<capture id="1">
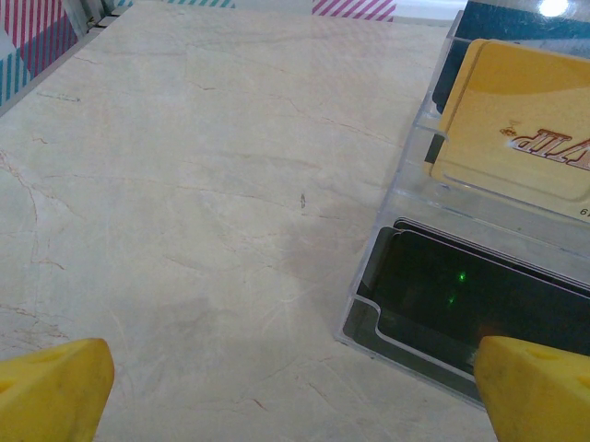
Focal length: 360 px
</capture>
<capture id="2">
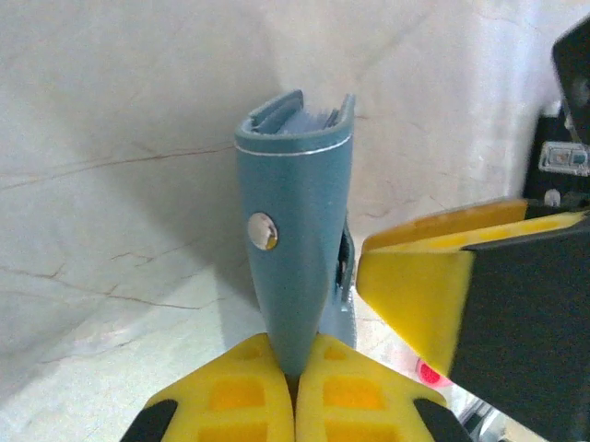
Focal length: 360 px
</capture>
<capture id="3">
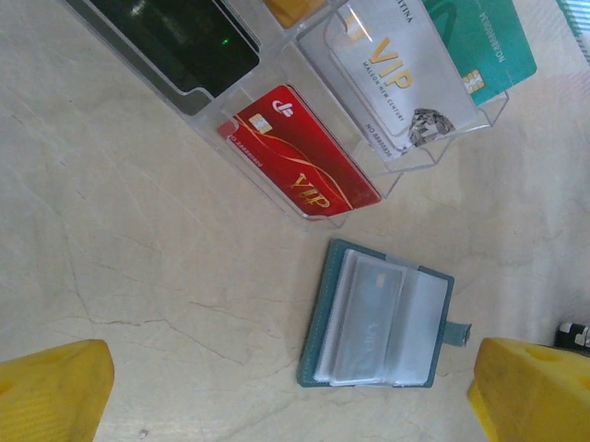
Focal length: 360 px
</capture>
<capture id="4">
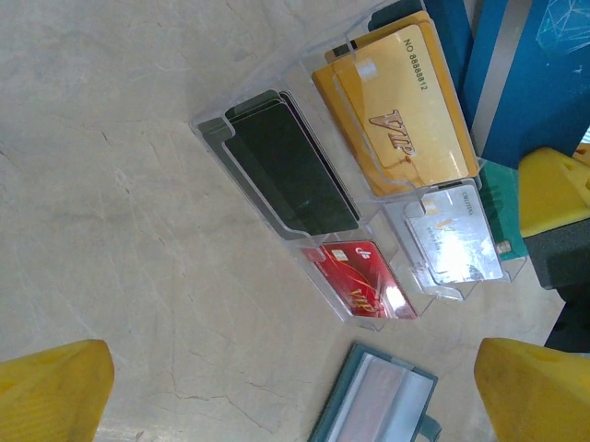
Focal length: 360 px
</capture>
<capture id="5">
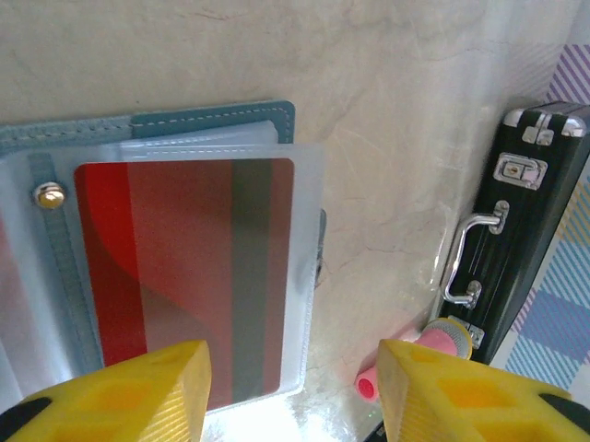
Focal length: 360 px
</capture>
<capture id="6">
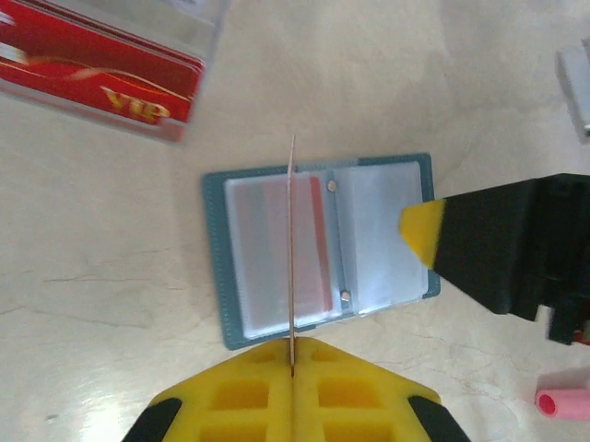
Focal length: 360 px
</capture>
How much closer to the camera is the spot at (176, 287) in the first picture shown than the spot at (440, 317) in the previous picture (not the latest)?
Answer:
263mm
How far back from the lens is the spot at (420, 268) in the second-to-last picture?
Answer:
319mm
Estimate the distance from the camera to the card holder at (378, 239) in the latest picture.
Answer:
237mm
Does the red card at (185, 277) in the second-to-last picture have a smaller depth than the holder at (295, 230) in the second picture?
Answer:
Nope
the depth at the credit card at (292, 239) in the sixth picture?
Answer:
215mm
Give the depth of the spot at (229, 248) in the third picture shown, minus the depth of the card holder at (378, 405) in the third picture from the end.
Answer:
-113mm
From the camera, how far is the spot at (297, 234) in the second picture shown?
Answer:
65mm
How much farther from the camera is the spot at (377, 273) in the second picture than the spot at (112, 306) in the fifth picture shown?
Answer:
20mm
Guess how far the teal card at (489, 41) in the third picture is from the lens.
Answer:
174mm
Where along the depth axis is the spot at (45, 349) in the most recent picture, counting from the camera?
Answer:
183mm
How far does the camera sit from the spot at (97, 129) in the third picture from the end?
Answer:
170mm
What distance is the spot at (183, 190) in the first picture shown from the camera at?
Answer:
211mm
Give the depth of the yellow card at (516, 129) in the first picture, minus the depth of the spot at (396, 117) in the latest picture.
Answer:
-125mm
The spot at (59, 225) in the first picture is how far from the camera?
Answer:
194mm
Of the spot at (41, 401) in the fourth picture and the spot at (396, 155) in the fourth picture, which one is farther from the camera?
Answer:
The spot at (396, 155) in the fourth picture
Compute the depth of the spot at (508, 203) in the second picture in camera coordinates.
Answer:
138mm
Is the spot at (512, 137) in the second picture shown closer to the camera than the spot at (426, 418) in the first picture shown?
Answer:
Nope
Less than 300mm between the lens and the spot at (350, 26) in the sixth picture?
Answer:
Yep
